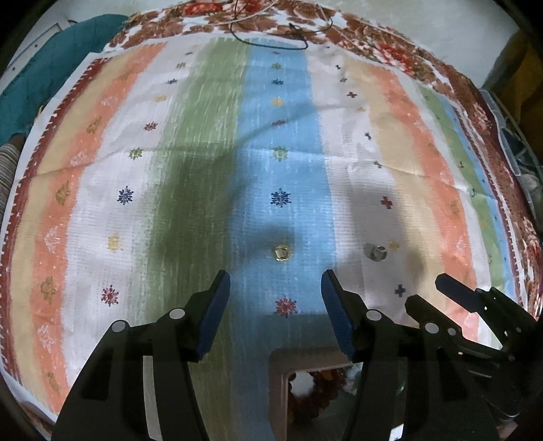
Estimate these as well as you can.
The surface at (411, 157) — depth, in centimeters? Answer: 29.3 cm
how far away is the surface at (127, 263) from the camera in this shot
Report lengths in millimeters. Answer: 174 mm
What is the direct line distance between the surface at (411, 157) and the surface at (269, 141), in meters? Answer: 0.246 m
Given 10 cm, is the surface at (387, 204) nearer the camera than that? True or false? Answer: false
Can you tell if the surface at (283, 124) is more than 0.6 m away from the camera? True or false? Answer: false
